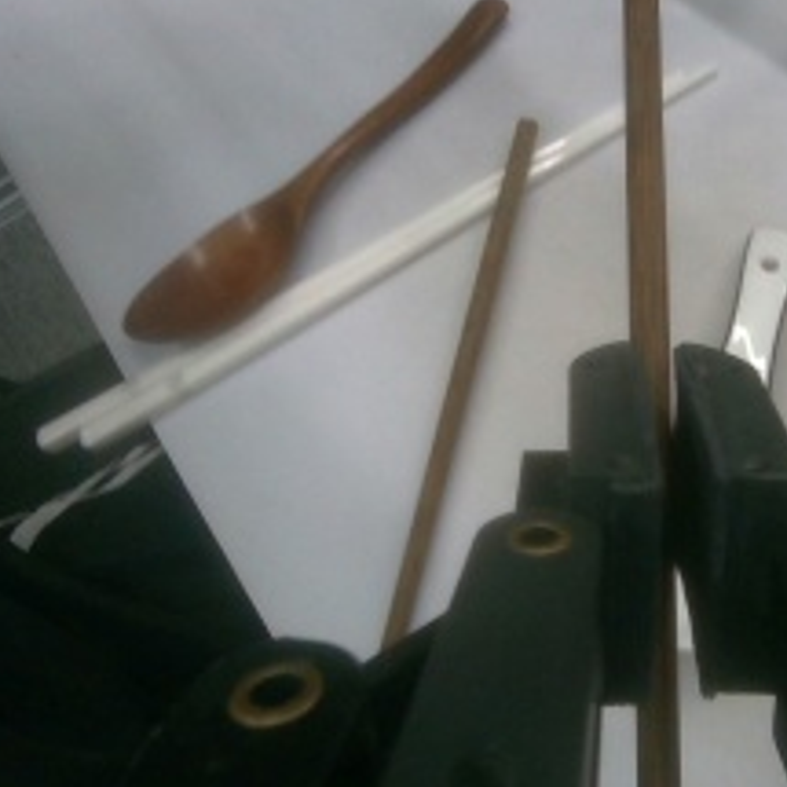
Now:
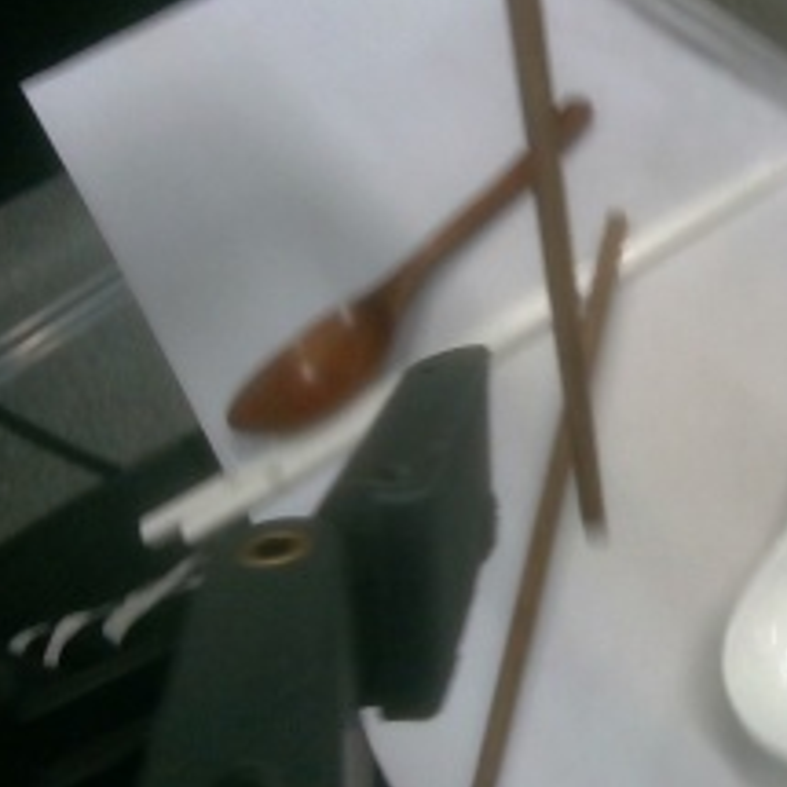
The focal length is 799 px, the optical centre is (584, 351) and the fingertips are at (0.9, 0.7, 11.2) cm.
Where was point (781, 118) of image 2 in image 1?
[700, 25]
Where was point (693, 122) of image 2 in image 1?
[611, 25]
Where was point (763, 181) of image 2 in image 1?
[677, 88]
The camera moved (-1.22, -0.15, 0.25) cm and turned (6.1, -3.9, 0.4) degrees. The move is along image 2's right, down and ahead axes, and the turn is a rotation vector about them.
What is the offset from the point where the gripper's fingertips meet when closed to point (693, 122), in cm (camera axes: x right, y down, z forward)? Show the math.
Same point in image 1: (611, 25)
Lens distortion: small
With the camera's turn undone = (611, 25) rotated by (-6.1, 3.9, -0.4) degrees = (662, 119)
Disparity in x = 662 - 693 = -31 px
Pixels from centre = 662 - 584 = 78 px
Depth = (focal length * move right - pixels from centre * move ahead) / disparity = (799 * (-1.22) - 78 * 0.25) / (-31) = (-974.78 - 19.5) / (-31) = -994.28 / (-31) = 32.1 cm
Right of the camera = (x - centre x) * depth / focal length = (693 - 584) * 32.1 / 799 = 4.4 cm
Down from the camera = (y - centre y) * depth / focal length = (122 - 351) * 32.1 / 799 = -9.2 cm
Offset = (right, down, depth) - fingertips = (4.4, -9.2, 32.1) - (0.9, 0.7, 11.2) = (3.5, -9.9, 20.9) cm
Between the fingers? no
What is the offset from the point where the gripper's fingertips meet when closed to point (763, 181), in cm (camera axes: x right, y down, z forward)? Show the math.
Same point in image 1: (677, 88)
Lens distortion: small
With the camera's turn undone = (677, 88) rotated by (-6.1, 3.9, -0.4) degrees = (728, 177)
Disparity in x = 728 - 763 = -35 px
Pixels from centre = 728 - 584 = 144 px
Depth = (focal length * move right - pixels from centre * move ahead) / disparity = (799 * (-1.22) - 144 * 0.25) / (-35) = (-974.78 - 36) / (-35) = -1010.78 / (-35) = 28.9 cm
Right of the camera = (x - centre x) * depth / focal length = (763 - 584) * 28.9 / 799 = 6.5 cm
Down from the camera = (y - centre y) * depth / focal length = (181 - 351) * 28.9 / 799 = -6.1 cm
Offset = (right, down, depth) - fingertips = (6.5, -6.1, 28.9) - (0.9, 0.7, 11.2) = (5.6, -6.8, 17.7) cm
Between the fingers? no
